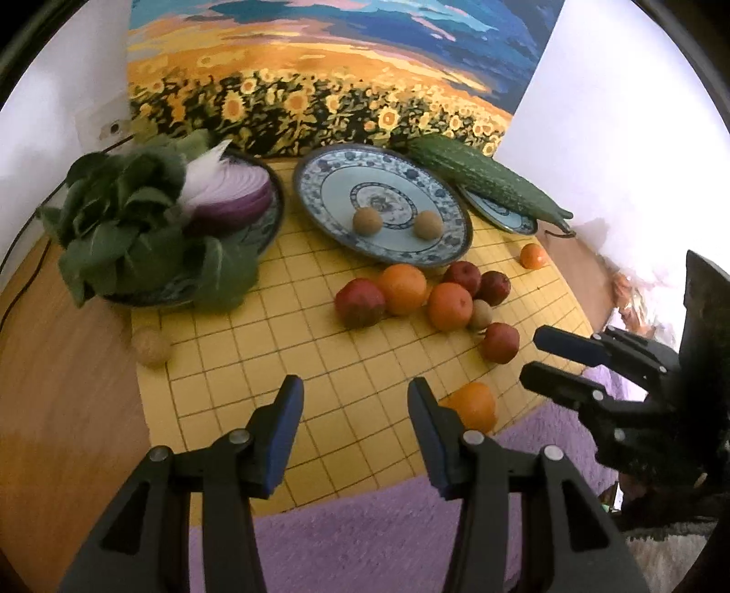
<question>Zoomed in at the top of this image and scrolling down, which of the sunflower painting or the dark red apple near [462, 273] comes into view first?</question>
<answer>the sunflower painting</answer>
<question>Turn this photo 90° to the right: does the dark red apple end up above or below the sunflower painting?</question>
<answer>below</answer>
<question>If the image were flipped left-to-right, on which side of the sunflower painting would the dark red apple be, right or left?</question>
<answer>left</answer>
